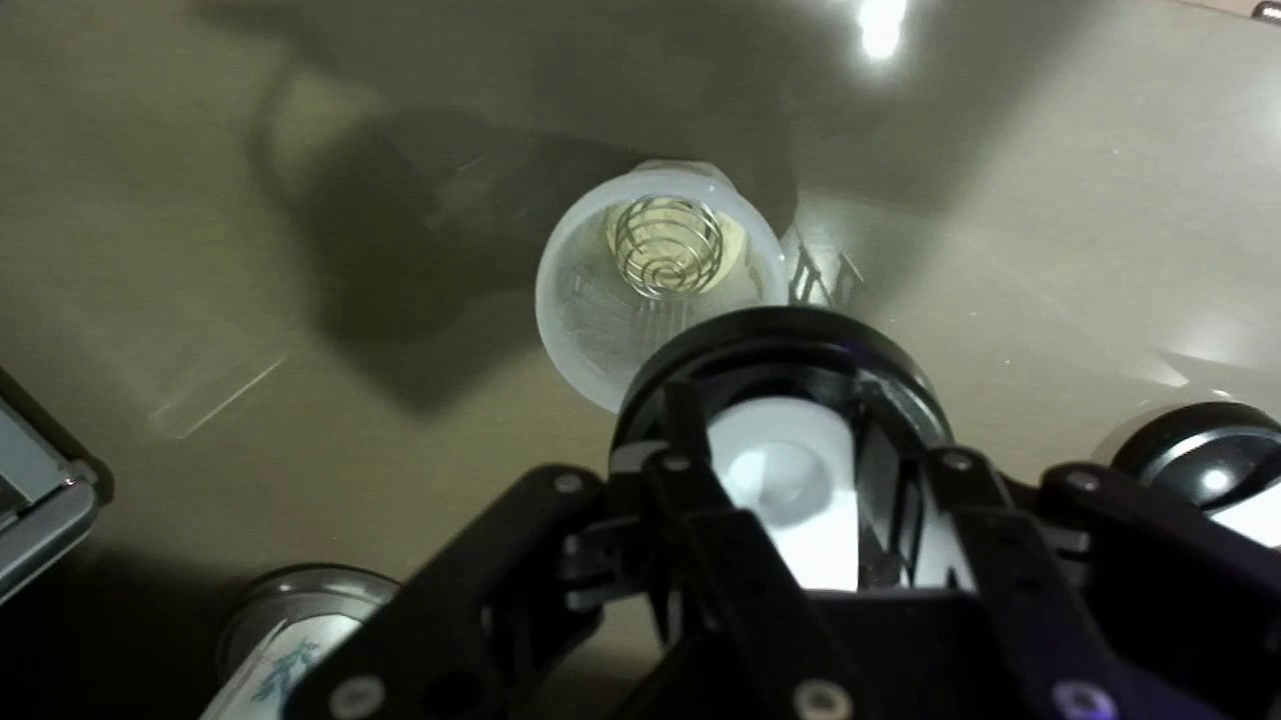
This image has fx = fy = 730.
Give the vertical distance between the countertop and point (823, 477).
about 234 mm
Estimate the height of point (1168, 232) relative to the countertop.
about 0 mm
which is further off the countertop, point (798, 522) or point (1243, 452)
point (798, 522)
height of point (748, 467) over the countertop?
about 234 mm
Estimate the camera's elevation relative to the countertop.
about 378 mm
